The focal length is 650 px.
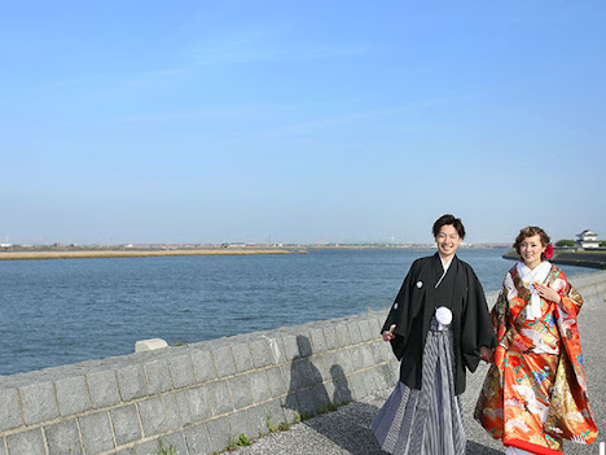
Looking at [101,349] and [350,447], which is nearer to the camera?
[350,447]

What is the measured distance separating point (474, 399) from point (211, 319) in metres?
27.3

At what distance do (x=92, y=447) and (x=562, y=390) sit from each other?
3491 mm

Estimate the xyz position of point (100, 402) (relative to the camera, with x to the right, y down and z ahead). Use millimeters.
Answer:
(-1423, 1229, 4594)

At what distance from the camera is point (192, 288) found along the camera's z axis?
57.2 metres

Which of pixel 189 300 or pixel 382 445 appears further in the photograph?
pixel 189 300

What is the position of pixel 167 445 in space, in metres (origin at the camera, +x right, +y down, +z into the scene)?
(-1.03, 1.67, 4.99)

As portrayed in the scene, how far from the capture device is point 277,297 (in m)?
46.0

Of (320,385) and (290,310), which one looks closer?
(320,385)

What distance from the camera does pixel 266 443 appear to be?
5.65 m

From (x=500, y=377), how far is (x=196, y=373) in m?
2.45

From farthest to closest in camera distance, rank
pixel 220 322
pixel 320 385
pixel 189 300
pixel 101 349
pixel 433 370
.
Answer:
pixel 189 300 > pixel 220 322 > pixel 101 349 > pixel 320 385 > pixel 433 370

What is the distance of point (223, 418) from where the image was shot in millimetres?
5540

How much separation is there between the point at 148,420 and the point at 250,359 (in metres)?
1.29

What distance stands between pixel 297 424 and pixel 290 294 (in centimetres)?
4153

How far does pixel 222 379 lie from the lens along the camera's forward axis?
563 centimetres

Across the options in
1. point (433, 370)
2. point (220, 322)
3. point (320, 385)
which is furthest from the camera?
point (220, 322)

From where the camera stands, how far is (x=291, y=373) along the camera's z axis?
6415 millimetres

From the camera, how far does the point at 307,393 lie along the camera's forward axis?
257 inches

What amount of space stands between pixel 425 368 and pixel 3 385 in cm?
295

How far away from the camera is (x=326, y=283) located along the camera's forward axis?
61.6m

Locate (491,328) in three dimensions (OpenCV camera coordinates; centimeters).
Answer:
(145, 78, 499)

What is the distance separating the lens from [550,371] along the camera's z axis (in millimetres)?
5036
